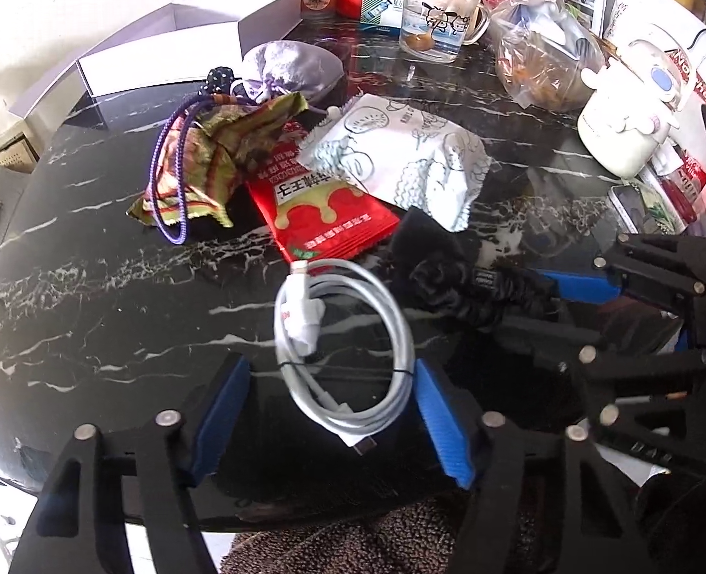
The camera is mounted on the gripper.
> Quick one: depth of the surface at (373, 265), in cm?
16.6 cm.
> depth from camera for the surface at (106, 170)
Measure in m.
0.185 m.
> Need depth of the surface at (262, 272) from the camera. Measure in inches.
6.3 in.
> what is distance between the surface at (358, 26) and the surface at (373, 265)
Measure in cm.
47.8 cm.
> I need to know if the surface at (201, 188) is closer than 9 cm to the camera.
No.
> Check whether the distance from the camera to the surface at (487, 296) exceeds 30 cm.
No.
